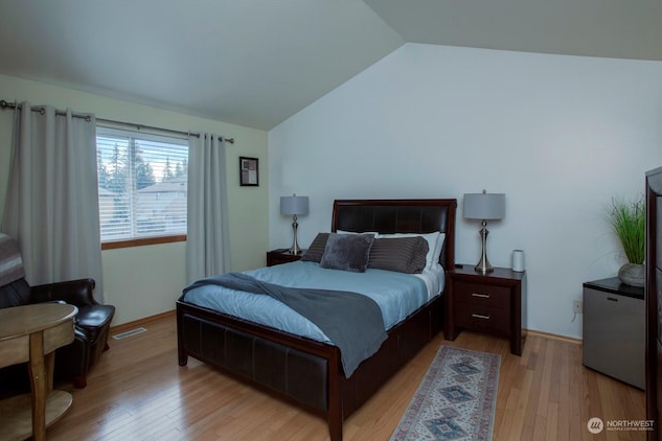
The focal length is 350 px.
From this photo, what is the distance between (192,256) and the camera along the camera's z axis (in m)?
4.00

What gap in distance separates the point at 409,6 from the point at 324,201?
2.42 m

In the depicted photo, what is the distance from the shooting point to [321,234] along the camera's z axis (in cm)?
396

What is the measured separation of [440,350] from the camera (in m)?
3.03

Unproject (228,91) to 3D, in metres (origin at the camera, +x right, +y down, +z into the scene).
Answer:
(-1.11, -1.40, 3.79)

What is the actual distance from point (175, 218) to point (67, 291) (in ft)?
4.61

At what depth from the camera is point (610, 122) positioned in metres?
2.89

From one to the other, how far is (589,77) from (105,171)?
4478 millimetres

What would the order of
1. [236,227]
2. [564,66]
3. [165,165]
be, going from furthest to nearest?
[236,227] → [165,165] → [564,66]

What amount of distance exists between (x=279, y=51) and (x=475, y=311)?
9.92 ft

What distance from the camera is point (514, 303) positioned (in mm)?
2904

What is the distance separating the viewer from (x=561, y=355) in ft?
9.43

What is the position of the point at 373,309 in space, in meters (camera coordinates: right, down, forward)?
(0.27, 0.57, 2.25)

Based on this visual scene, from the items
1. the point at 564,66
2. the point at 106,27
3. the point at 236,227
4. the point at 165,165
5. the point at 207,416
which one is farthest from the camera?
the point at 236,227

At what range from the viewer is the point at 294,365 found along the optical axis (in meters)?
2.04

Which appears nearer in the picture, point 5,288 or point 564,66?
point 5,288

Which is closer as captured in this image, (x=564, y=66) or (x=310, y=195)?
(x=564, y=66)

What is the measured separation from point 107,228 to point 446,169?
138 inches

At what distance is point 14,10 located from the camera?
89.1 inches

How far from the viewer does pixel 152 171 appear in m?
3.83

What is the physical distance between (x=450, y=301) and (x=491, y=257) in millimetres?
690

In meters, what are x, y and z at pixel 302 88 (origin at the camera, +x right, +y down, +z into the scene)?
(-0.34, -1.58, 4.17)

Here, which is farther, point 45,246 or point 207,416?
point 45,246
